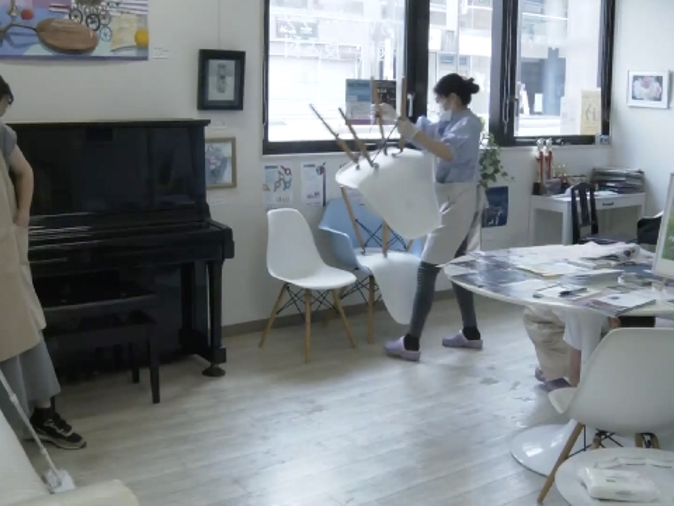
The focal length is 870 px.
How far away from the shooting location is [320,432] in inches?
141

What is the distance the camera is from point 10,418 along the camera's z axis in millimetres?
3390

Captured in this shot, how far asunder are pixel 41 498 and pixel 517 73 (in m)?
5.12

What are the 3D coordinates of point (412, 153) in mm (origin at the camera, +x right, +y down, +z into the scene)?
(378, -498, 4353)

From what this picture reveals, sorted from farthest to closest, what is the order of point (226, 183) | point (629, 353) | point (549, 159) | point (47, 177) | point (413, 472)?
point (549, 159)
point (226, 183)
point (47, 177)
point (413, 472)
point (629, 353)

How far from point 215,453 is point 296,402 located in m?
0.62

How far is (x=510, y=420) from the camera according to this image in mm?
3720

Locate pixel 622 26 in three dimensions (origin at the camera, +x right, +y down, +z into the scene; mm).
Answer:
(2182, -1731, 6575)

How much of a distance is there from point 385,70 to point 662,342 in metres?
3.33

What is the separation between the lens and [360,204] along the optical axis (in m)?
5.21

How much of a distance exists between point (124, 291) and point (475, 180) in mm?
1864

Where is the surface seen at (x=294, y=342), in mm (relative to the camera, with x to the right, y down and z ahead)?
(-237, 495, 4814)

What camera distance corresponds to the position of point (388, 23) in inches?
214

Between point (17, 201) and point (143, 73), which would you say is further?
point (143, 73)

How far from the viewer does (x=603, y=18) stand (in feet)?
21.6

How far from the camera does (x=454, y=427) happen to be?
364cm

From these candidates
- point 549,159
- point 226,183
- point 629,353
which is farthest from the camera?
point 549,159

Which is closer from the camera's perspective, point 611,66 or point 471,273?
point 471,273

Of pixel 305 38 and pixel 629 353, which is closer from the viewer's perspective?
pixel 629 353

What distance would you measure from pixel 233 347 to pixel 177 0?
1826 millimetres

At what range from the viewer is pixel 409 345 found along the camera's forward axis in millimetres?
4556

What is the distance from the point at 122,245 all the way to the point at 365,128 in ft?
6.70

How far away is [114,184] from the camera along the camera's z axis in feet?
13.3
